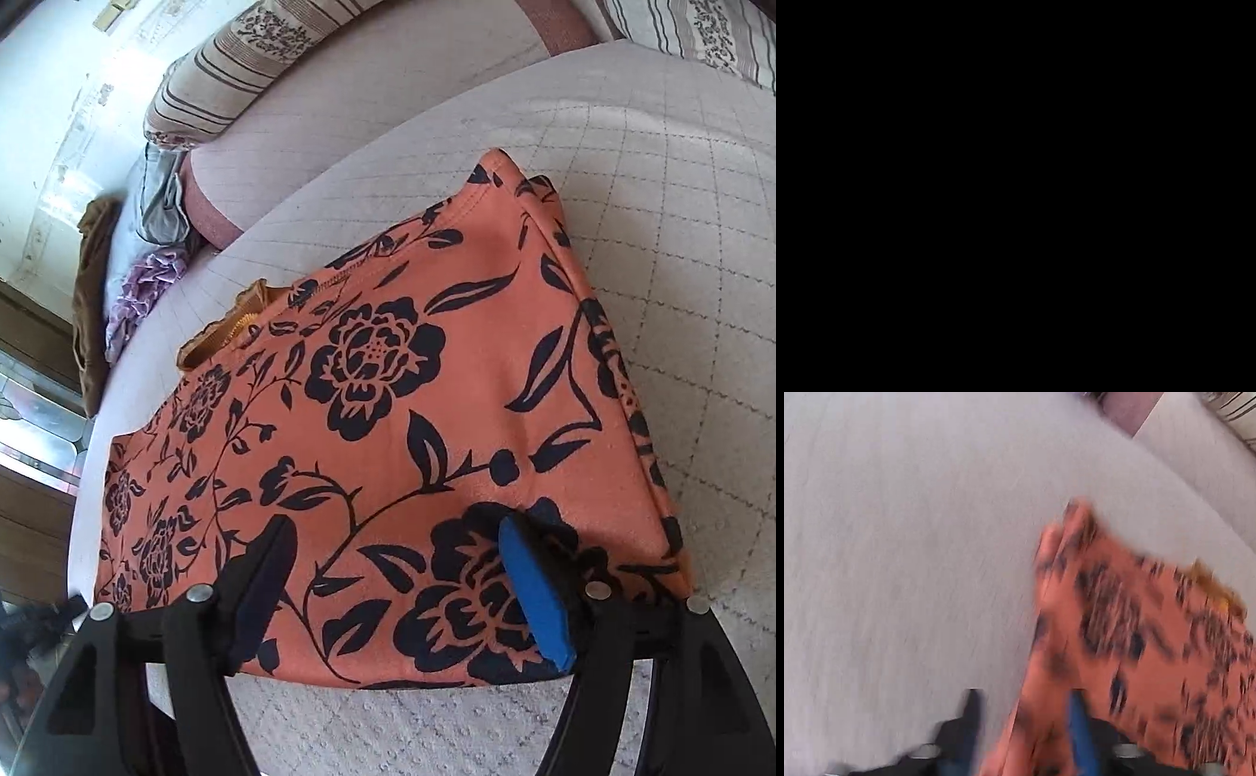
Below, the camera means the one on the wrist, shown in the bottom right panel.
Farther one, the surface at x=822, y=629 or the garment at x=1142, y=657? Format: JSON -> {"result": "garment at x=1142, y=657"}
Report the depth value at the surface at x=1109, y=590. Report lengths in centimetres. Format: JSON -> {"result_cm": 24}
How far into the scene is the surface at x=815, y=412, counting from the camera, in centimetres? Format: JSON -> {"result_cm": 26}
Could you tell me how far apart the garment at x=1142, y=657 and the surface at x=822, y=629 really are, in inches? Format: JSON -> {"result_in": 9}
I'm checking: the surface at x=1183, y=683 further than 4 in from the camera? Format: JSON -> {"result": true}
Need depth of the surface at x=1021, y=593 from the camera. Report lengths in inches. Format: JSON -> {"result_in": 9}
